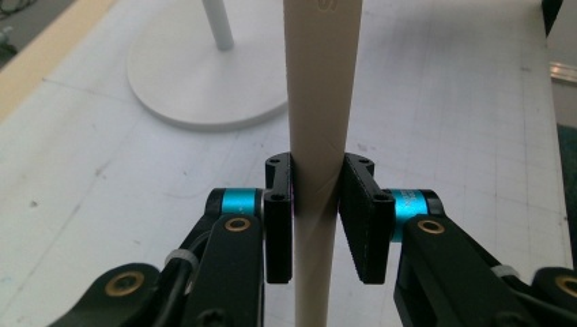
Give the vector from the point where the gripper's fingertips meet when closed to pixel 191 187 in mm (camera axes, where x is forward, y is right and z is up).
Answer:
(136, -92, -13)

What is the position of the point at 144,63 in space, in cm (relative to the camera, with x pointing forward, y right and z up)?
(30.5, -14.9, 10.4)

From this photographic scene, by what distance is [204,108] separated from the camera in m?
0.275

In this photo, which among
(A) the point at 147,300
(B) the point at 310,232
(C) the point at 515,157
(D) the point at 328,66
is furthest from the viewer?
(C) the point at 515,157

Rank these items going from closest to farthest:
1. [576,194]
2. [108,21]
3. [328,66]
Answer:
[328,66]
[576,194]
[108,21]

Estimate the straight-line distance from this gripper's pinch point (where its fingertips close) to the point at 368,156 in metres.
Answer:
0.158

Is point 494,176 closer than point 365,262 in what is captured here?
No

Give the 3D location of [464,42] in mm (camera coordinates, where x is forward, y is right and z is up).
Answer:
(324, 194, 133)

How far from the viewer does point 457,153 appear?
25.8 cm

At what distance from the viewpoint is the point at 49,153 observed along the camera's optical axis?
10.61 inches

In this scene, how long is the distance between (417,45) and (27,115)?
411mm

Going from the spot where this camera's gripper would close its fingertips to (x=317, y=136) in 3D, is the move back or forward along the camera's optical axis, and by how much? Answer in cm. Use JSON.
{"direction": "back", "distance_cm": 2.8}

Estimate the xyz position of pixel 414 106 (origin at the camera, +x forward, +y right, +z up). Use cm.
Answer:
(28.3, 12.1, 5.4)

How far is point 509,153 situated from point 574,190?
101 mm

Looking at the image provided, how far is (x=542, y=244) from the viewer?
0.219 meters

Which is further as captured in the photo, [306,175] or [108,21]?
[108,21]

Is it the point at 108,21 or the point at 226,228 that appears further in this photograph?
the point at 108,21

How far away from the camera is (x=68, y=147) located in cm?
27.2

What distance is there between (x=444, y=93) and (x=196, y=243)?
11.65 inches

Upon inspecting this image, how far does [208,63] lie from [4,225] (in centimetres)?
22.2

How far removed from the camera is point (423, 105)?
284mm

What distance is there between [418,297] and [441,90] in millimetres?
275

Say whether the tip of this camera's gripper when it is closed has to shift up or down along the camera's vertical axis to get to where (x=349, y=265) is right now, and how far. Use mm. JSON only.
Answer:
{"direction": "down", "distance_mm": 67}

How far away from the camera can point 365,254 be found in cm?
7.9

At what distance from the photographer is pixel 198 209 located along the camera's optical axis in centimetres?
24.0

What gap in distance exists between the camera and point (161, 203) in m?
0.243

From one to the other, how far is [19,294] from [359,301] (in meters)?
0.244
